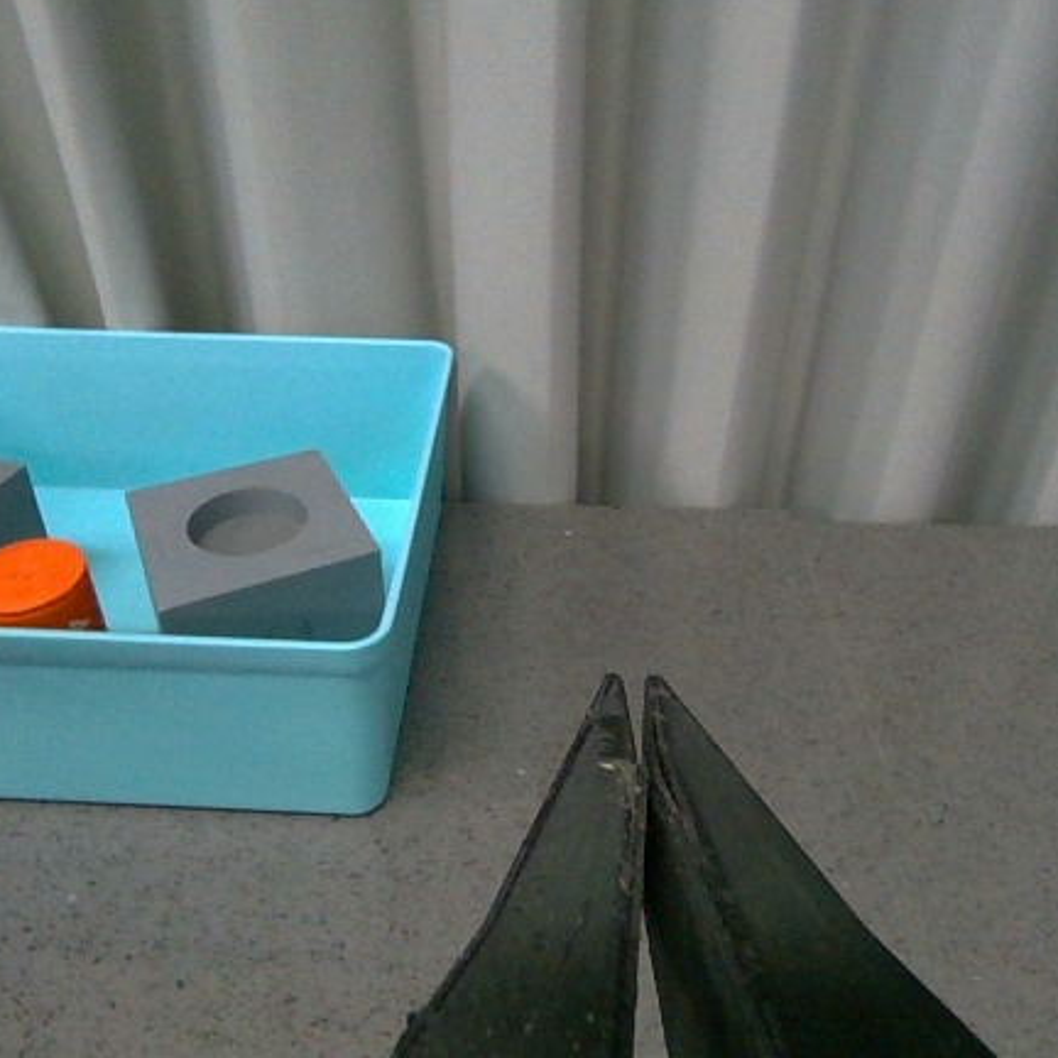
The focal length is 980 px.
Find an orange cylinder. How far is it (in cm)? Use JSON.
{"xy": [33, 581], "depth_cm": 38.1}
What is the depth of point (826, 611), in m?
0.51
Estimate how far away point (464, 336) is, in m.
0.54
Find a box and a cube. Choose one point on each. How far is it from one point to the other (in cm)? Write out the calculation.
Box: at (131, 713), depth ≈ 35.2 cm
Cube: at (258, 549), depth ≈ 41.9 cm
Difference across the image ≈ 6.2 cm
Depth difference = 41.9 - 35.2 = 6.7 cm
Distance = sqrt(difference across the image^2 + depth difference^2) = sqrt(6.2^2 + 6.7^2) = 9.1 cm
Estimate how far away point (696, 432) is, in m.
0.57
